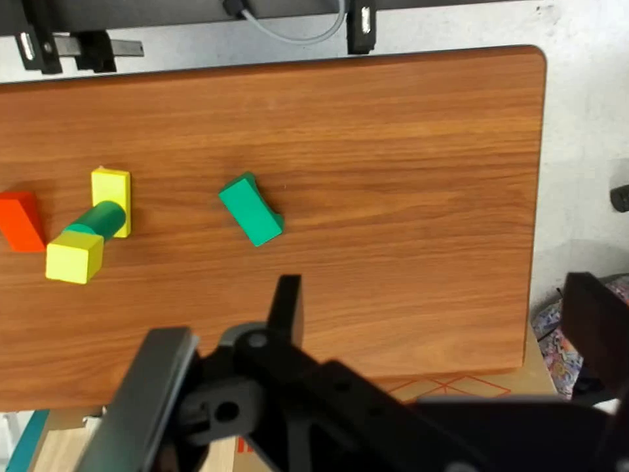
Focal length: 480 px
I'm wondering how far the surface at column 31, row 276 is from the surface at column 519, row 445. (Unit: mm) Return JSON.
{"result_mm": 515}

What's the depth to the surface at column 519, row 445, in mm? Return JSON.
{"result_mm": 82}

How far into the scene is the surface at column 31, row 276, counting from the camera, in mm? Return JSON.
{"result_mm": 494}

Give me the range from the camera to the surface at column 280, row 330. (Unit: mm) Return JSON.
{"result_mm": 124}

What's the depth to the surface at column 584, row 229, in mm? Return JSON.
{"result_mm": 1212}

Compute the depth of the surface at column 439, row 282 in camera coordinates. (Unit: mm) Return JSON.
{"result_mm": 481}

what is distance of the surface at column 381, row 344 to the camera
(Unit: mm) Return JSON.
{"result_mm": 510}

